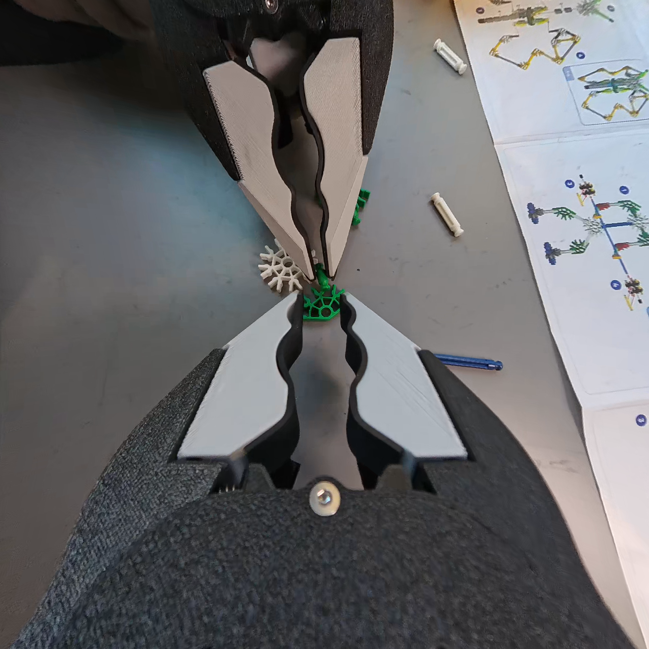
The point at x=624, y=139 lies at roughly 20 cm from the camera.
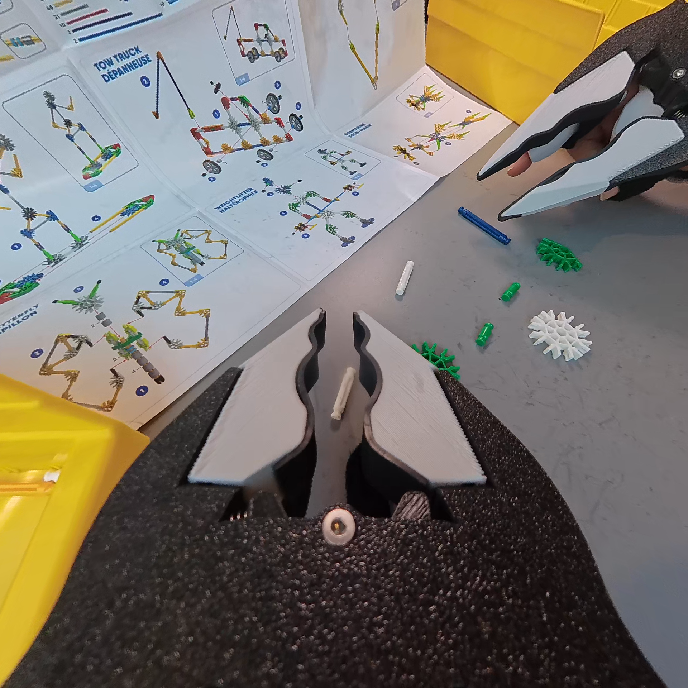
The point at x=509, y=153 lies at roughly 22 cm from the camera.
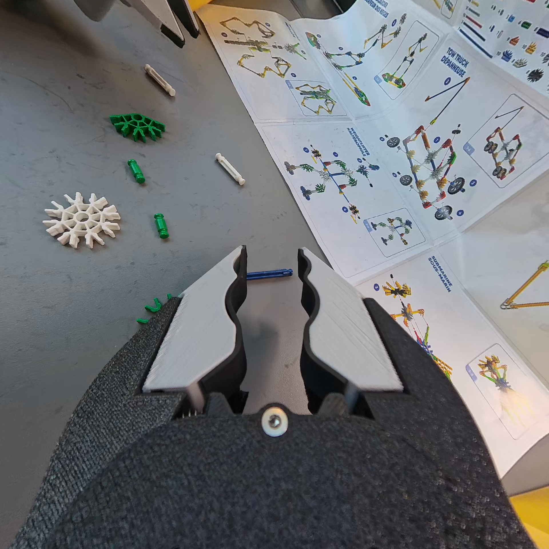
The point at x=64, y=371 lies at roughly 12 cm from the camera.
